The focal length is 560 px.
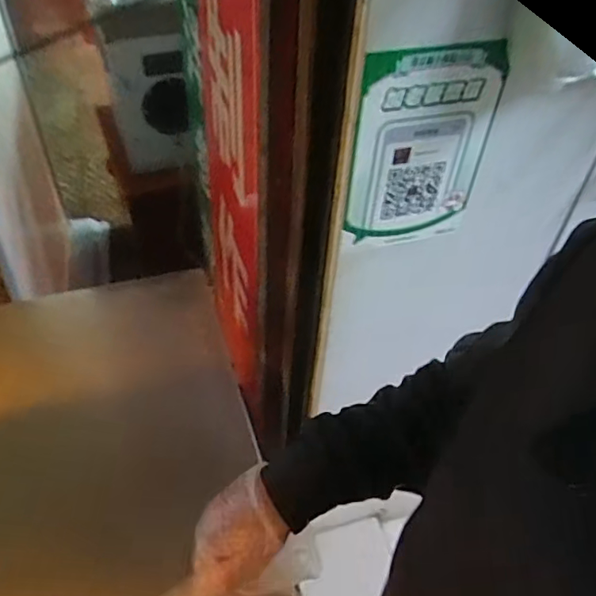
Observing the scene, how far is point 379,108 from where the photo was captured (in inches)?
21.53

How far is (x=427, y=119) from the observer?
574mm

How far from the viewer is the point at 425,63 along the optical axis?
52.6 centimetres

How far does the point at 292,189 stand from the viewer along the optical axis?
0.66m

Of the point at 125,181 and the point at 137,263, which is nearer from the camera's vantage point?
the point at 125,181

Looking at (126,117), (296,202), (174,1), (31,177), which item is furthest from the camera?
(31,177)

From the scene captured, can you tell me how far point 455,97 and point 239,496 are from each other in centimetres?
43.5

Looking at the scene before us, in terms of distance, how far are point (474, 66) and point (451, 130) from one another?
0.224 feet

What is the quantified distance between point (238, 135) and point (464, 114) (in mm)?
282

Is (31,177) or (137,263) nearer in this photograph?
(31,177)

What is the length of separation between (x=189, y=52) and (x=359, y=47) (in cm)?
62.2

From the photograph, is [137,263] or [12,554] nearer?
[12,554]

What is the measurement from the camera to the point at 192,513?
1.959ft

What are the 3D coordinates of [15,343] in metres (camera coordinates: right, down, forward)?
(-0.355, 0.057, 0.698)

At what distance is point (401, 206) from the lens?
64.9 centimetres

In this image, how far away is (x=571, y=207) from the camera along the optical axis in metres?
0.71

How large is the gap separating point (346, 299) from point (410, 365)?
0.490 ft

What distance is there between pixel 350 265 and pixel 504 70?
0.27 m

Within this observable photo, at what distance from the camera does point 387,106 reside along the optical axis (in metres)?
0.55

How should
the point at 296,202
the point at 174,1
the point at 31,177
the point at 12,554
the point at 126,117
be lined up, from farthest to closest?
1. the point at 31,177
2. the point at 126,117
3. the point at 174,1
4. the point at 296,202
5. the point at 12,554

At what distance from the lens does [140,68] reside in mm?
1335

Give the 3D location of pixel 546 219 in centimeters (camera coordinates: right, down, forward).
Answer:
(31.8, -10.1, 71.1)

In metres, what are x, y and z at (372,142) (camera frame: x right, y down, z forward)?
(0.077, -0.160, 0.572)
